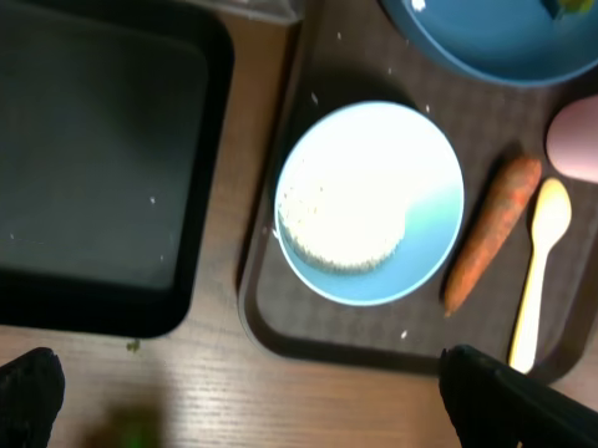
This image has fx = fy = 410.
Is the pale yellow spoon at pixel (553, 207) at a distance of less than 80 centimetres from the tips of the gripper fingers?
Yes.
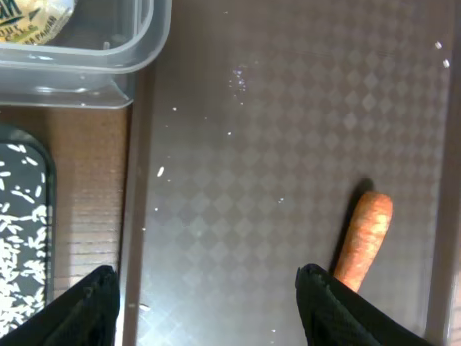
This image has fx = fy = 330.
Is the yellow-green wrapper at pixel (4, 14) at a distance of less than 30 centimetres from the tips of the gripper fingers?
Yes.
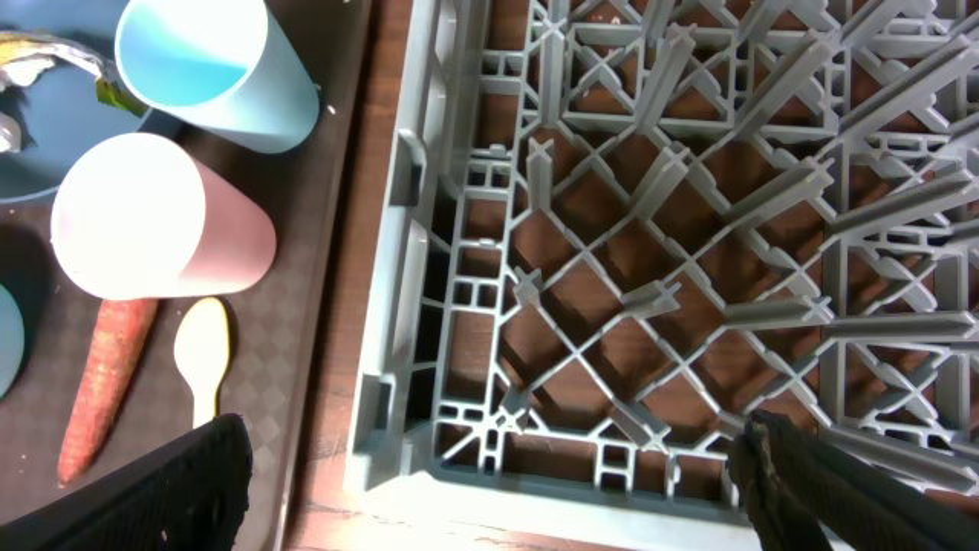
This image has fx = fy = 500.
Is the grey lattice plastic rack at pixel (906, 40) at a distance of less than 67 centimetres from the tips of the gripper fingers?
Yes.
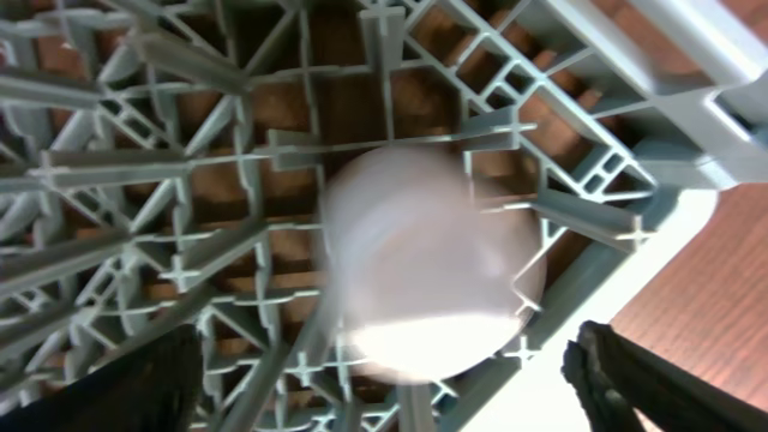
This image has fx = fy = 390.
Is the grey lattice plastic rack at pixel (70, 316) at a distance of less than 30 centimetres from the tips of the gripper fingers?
Yes.
